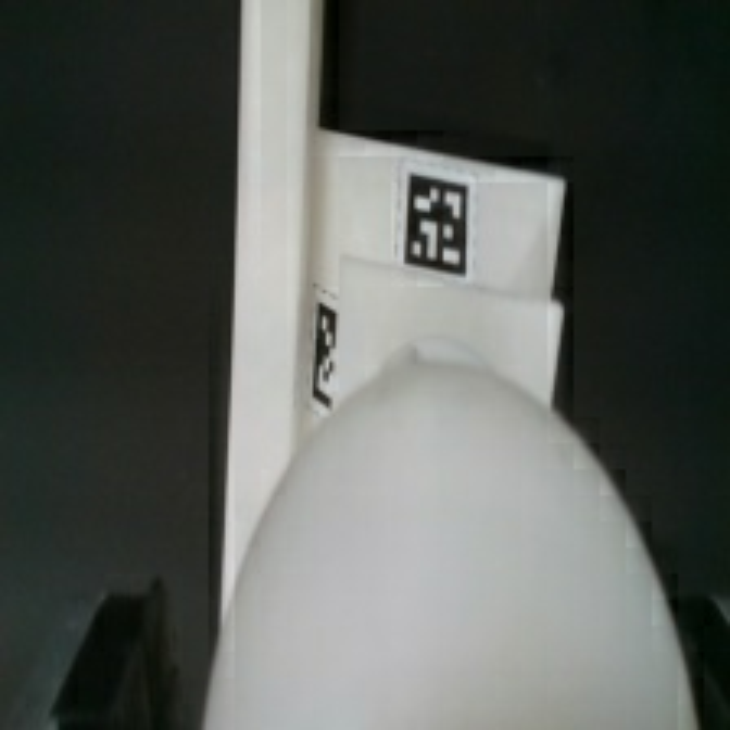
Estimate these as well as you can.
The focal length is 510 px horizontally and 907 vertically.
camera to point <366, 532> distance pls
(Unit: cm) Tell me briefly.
The depth of point <366, 532> is 7.0 cm.

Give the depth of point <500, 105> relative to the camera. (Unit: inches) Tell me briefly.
The camera is separated from point <500, 105> by 7.2 in.

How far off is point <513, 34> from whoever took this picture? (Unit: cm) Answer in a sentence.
From the viewpoint of this photo, point <513, 34> is 18.0 cm away.

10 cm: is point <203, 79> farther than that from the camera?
yes

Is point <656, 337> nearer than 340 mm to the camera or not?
yes

